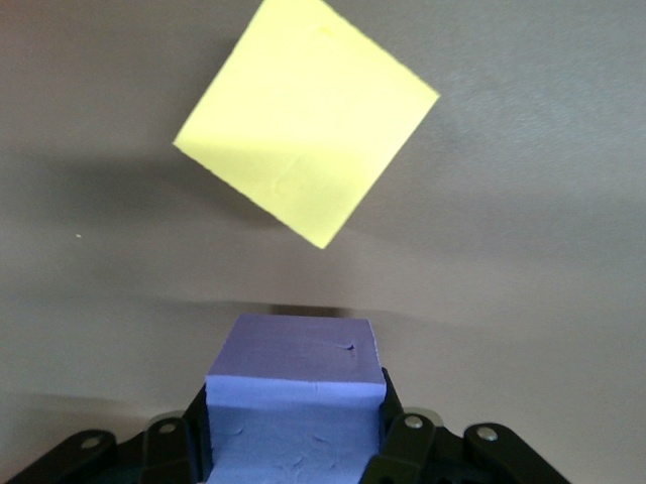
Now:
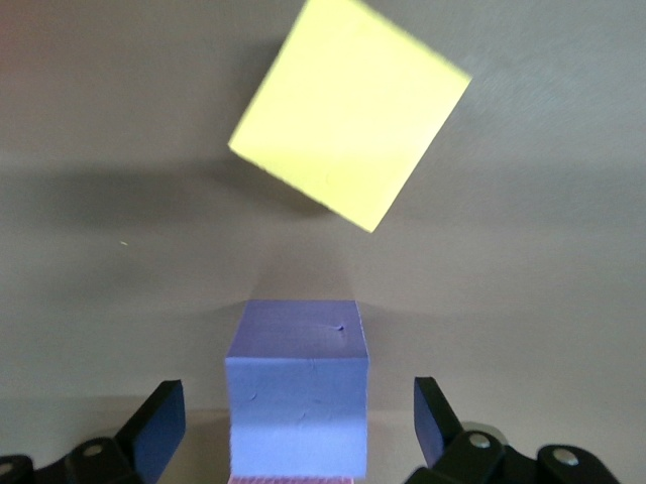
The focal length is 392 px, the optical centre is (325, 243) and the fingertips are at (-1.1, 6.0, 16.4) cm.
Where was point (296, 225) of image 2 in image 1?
[263, 233]
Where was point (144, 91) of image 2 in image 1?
[112, 79]
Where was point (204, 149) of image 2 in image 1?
[168, 145]
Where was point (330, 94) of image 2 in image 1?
[285, 97]
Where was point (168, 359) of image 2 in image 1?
[133, 364]
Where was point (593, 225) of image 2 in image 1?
[575, 262]
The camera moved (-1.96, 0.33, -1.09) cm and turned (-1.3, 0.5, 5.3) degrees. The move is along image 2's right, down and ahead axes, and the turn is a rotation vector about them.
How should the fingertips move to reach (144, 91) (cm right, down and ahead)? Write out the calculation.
In image 1: (112, 79)
Lens distortion: small
With the camera's turn undone = (112, 79) rotated by (1.3, -0.5, -5.3) degrees = (91, 89)
Disparity in x = 91 - 144 = -53 px
Pixels from centre = 91 - 325 = -234 px
Depth = (focal length · move right - pixels from centre · move ahead) / disparity = (392 · (-1.96) - (-234) · (-1.09)) / (-53) = (-768.32 - 255.06) / (-53) = -1023.38 / (-53) = 19.3 cm
Right of the camera ≈ -8.9 cm
Down from the camera ≈ -7.6 cm
Offset = (right, down, depth) - fingertips = (-8.9, -7.6, 19.3) - (-1.1, 6.0, 16.4) = (-7.8, -13.6, 2.9) cm
Would the fingertips close on that exact spot? no
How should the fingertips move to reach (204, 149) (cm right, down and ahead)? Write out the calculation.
In image 1: (168, 145)
Lens distortion: small
With the camera's turn undone = (168, 145) rotated by (1.3, -0.5, -5.3) degrees = (154, 150)
Disparity in x = 154 - 204 = -50 px
Pixels from centre = 154 - 325 = -171 px
Depth = (focal length · move right - pixels from centre · move ahead) / disparity = (392 · (-1.96) - (-171) · (-1.09)) / (-50) = (-768.32 - 186.39) / (-50) = -954.71 / (-50) = 19.1 cm
Right of the camera = (x - centre x) · depth / focal length = (204 - 325) · 19.1 / 392 = -5.9 cm
Down from the camera = (y - centre y) · depth / focal length = (149 - 243) · 19.1 / 392 = -4.6 cm
Offset = (right, down, depth) - fingertips = (-5.9, -4.6, 19.1) - (-1.1, 6.0, 16.4) = (-4.8, -10.6, 2.7) cm
Would the fingertips close on that exact spot? no
